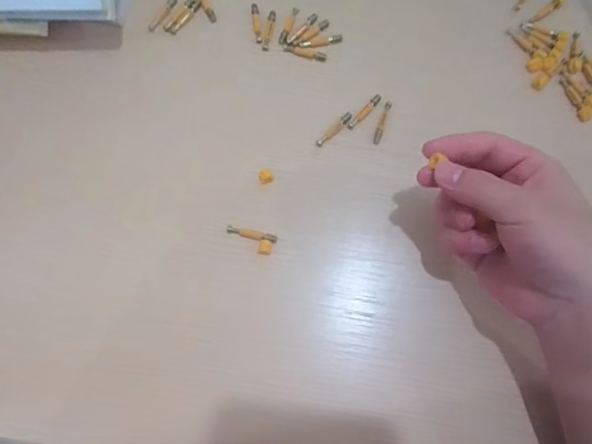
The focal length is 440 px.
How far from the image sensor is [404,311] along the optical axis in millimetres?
334

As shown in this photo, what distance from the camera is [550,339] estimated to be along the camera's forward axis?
25.3cm

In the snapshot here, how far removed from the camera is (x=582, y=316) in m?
0.231

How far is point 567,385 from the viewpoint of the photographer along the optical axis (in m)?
0.250

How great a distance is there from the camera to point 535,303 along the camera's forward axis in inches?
9.97

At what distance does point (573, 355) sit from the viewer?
240mm

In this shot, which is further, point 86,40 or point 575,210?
point 86,40

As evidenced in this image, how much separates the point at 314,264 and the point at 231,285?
6.8 centimetres

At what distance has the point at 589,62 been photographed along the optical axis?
377 millimetres

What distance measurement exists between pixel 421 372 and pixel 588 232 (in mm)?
153

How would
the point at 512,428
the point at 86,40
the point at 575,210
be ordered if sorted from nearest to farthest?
the point at 575,210 < the point at 512,428 < the point at 86,40

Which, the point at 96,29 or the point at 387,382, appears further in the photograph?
the point at 96,29

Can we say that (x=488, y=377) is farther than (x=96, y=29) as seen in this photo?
No

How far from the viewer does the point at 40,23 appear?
391 millimetres

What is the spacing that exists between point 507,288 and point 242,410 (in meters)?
0.208

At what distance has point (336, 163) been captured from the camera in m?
0.367

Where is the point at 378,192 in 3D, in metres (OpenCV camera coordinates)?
(0.069, -0.024, 0.358)

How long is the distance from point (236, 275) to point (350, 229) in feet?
0.322

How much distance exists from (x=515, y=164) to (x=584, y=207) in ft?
0.159

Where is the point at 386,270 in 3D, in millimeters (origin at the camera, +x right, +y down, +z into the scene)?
(72, 38, 344)

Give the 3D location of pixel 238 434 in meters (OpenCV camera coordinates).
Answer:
(-0.041, 0.155, 0.324)

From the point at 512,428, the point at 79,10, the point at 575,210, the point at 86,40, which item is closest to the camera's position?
the point at 575,210

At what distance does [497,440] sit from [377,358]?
3.97 inches
